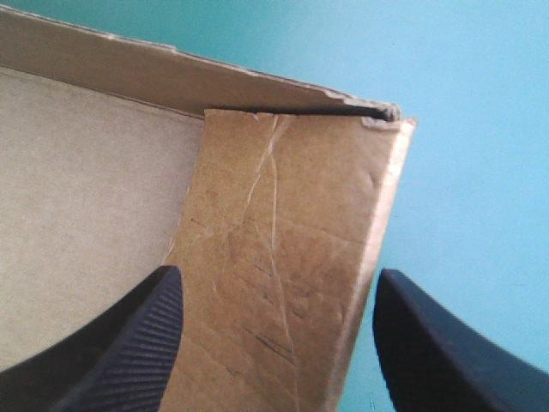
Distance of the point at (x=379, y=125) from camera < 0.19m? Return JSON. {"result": true}
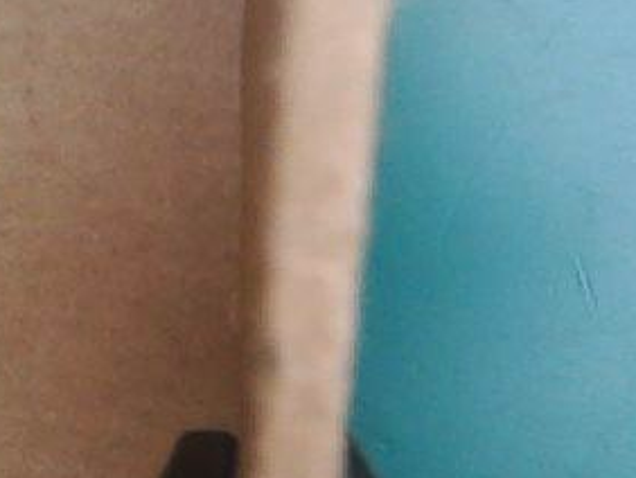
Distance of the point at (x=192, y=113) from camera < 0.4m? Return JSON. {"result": true}
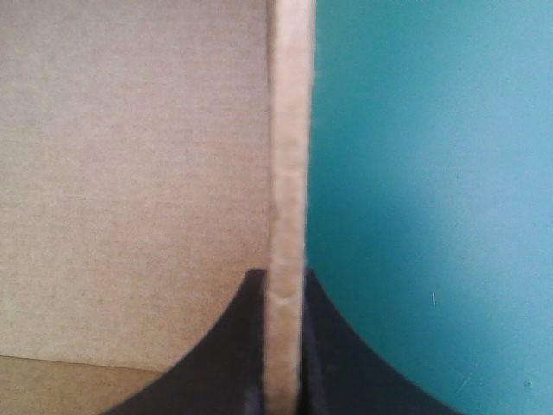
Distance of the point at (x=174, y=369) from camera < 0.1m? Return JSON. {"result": true}
